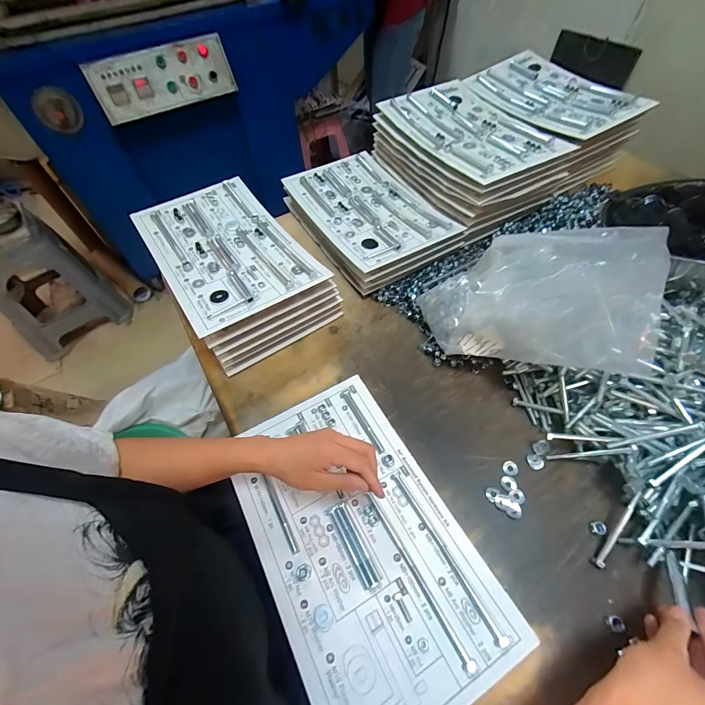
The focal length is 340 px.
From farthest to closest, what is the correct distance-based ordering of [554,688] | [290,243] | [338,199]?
[338,199] > [290,243] > [554,688]

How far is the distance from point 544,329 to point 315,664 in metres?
0.511

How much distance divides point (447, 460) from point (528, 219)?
585mm

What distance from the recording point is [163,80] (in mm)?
1170

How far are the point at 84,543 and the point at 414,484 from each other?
37.0 centimetres

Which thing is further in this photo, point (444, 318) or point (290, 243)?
point (290, 243)

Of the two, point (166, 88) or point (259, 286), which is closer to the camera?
point (259, 286)

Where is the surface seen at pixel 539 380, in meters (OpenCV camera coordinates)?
(0.288, 0.043, 0.525)

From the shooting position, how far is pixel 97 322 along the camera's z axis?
5.392 feet

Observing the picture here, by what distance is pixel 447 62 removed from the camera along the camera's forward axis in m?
2.119

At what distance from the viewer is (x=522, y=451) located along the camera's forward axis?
19.69 inches

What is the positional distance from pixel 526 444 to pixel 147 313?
5.896ft

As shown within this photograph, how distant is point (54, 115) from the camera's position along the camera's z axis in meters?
1.154

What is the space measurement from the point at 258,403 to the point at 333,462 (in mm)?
221

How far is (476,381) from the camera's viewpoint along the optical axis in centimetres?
56.8

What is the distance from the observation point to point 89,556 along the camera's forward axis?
223 millimetres

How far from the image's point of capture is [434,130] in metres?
0.743

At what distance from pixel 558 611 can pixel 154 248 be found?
2.800ft

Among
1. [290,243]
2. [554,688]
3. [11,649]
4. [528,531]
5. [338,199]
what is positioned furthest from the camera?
[338,199]

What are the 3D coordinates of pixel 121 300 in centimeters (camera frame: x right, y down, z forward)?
(-113.6, -25.4, 167.4)

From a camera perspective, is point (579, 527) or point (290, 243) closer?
point (579, 527)

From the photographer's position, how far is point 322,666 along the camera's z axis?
0.372 m

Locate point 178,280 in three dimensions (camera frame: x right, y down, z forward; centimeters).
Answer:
(-30.9, -12.8, 60.5)
